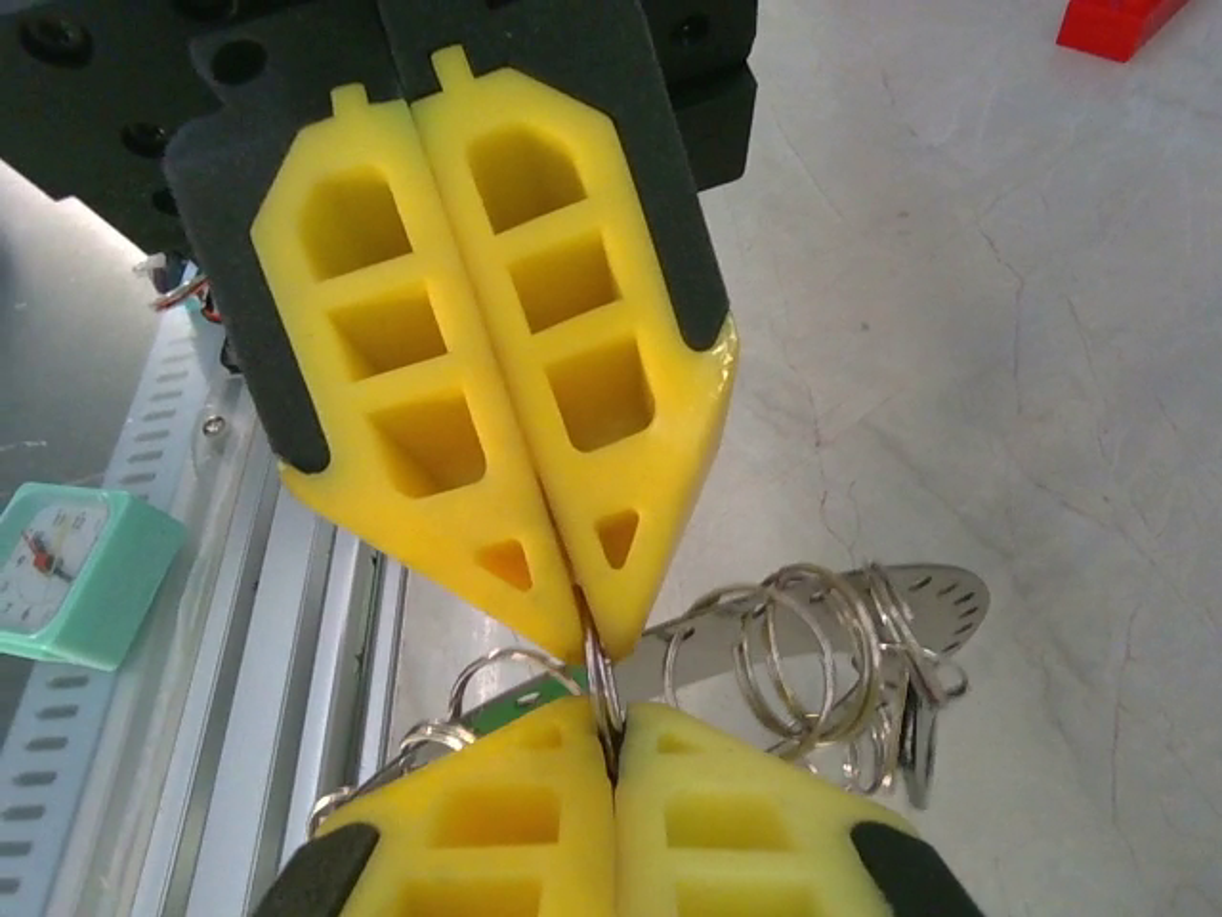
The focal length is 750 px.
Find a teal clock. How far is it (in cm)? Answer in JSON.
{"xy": [86, 554], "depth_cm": 26.6}
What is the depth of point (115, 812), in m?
0.250
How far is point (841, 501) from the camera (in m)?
0.250
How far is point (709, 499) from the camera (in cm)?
26.1
